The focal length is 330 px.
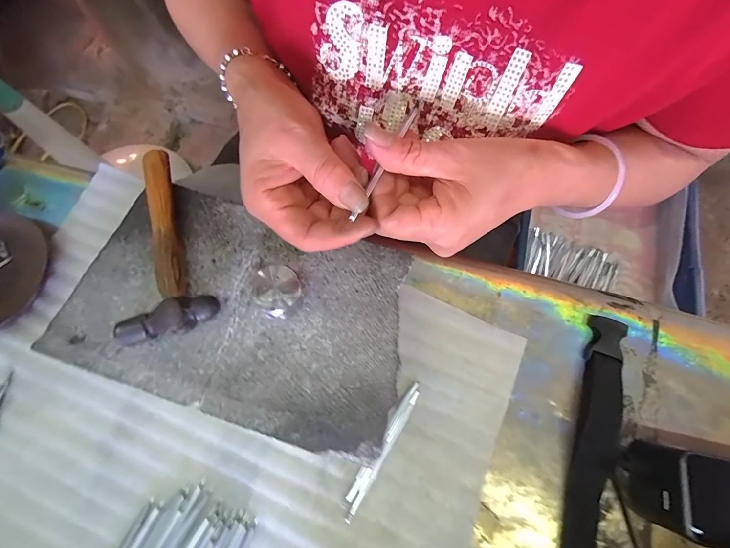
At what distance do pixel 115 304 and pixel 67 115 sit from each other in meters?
1.40

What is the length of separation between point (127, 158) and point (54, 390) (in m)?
1.07

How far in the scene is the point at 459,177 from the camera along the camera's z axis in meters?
0.19

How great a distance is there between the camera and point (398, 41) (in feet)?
0.66

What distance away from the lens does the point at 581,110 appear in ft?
0.68

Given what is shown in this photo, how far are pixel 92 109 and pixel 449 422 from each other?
4.868 feet

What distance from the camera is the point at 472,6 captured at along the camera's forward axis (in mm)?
180

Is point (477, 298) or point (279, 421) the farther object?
point (477, 298)

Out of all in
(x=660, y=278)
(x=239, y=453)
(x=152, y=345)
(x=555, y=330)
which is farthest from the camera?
(x=660, y=278)

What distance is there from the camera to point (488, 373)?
0.901ft

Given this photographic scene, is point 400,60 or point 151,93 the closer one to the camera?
point 400,60

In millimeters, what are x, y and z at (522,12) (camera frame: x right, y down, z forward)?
(83, -137, 172)

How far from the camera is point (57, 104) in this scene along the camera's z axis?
1.15 metres

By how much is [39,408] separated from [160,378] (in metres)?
0.14

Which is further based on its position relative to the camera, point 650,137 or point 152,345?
point 650,137

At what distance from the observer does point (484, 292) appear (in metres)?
0.30

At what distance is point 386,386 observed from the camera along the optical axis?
0.22 m

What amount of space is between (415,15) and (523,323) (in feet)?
0.81

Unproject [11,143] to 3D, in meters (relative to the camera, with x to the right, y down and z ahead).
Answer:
(-1.128, -0.416, 1.050)

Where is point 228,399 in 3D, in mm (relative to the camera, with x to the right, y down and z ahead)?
(-90, 83, 216)

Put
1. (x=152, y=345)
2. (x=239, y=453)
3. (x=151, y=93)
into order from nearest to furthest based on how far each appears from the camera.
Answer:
1. (x=152, y=345)
2. (x=239, y=453)
3. (x=151, y=93)

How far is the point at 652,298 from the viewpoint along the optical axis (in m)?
0.58

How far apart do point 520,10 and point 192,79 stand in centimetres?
119.0
